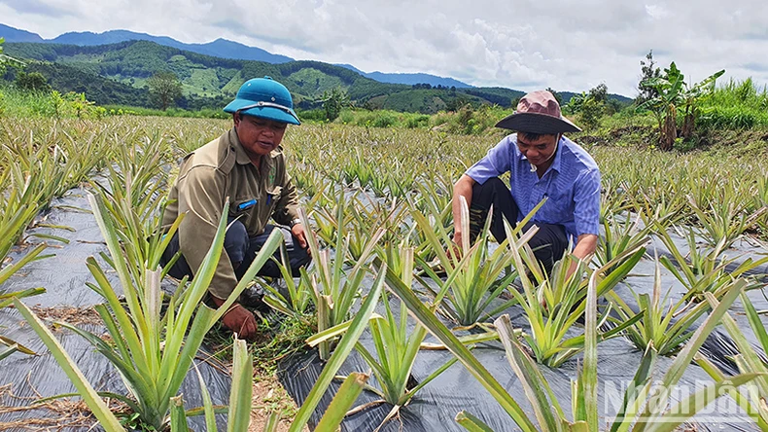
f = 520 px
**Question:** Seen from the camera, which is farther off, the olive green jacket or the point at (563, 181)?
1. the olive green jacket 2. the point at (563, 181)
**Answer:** 2.

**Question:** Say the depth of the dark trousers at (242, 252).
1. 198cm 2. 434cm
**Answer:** 1.

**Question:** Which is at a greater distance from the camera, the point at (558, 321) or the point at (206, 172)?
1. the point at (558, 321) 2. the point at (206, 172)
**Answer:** 2.

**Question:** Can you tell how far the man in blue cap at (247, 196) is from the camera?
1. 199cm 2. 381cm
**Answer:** 1.

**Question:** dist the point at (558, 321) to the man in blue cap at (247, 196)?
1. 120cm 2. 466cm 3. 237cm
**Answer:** 1.

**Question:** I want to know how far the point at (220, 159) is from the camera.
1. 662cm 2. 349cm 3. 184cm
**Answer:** 3.

